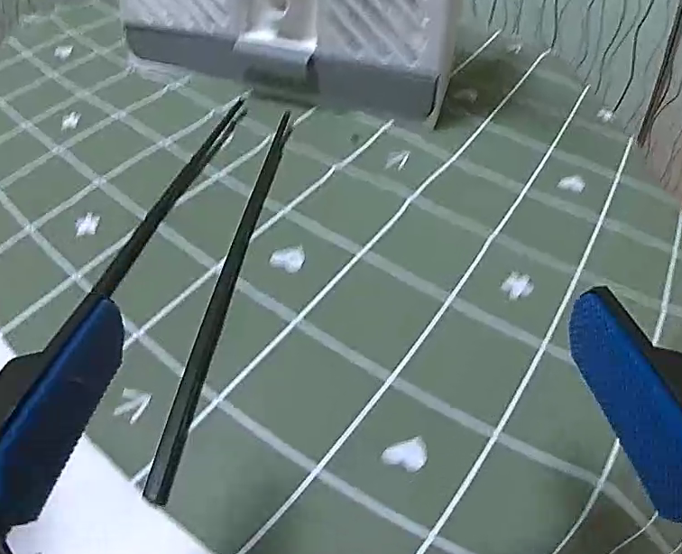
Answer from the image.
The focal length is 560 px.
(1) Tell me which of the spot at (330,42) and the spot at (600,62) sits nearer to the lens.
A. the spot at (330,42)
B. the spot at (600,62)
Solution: A. the spot at (330,42)
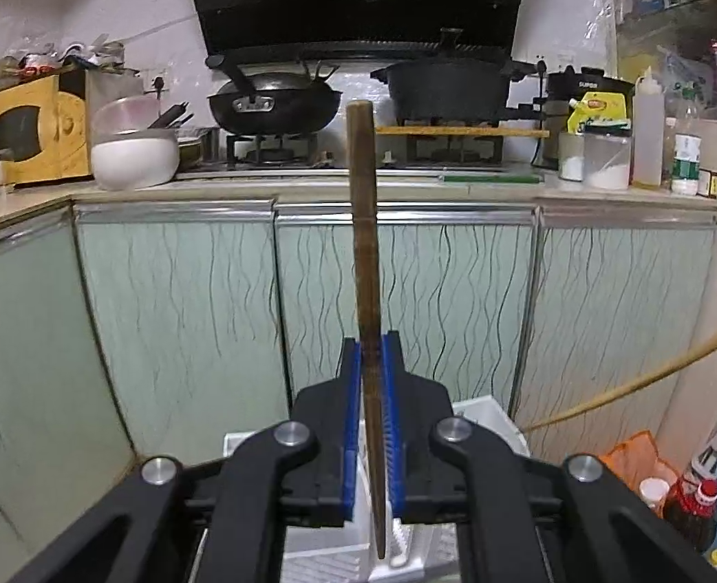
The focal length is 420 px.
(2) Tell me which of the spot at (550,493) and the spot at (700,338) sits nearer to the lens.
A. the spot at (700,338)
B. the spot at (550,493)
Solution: B. the spot at (550,493)
